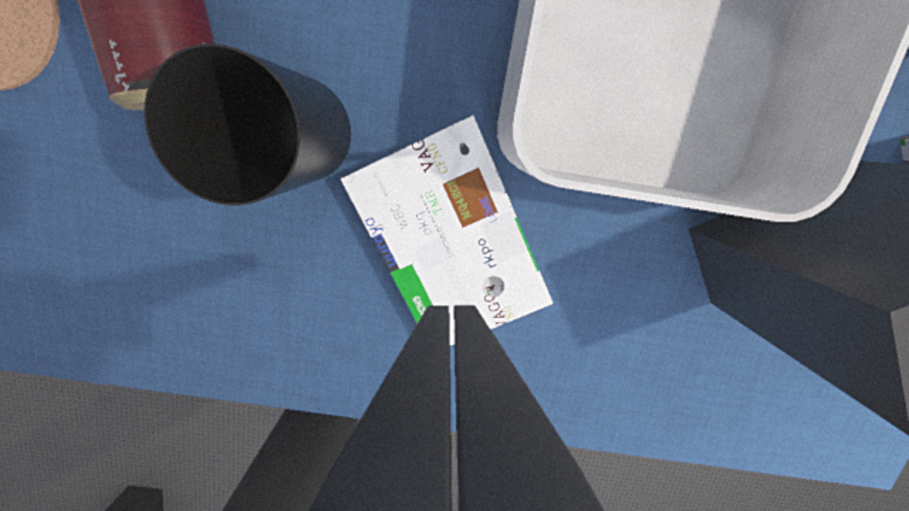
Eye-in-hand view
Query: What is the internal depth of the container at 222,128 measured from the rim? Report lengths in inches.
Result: 3
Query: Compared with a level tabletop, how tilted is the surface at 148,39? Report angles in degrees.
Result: 26
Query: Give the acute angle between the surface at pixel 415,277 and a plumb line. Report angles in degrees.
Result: 90
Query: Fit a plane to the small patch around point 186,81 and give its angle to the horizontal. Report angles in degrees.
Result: 90
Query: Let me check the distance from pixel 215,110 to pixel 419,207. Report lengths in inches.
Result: 5
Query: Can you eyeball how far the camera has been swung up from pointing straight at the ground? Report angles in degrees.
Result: 17
